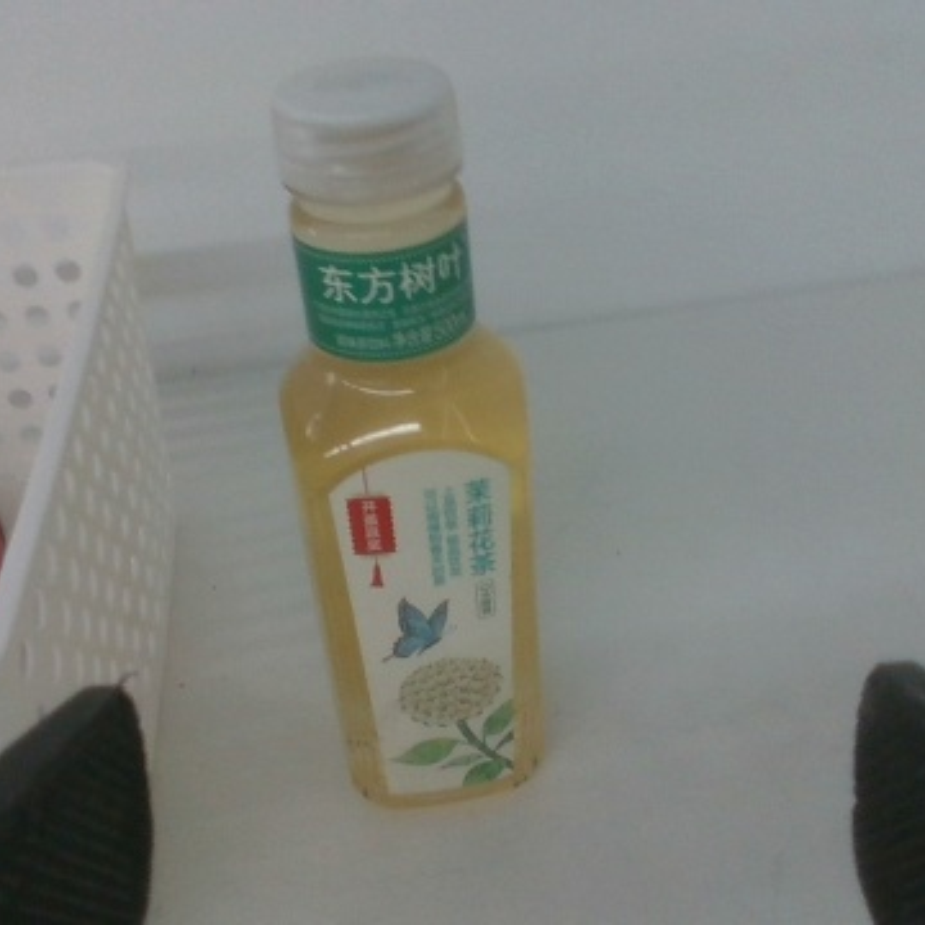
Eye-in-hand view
**the yellow tea bottle at (x=402, y=394), width
Give it in cm. Just the number.**
5.7

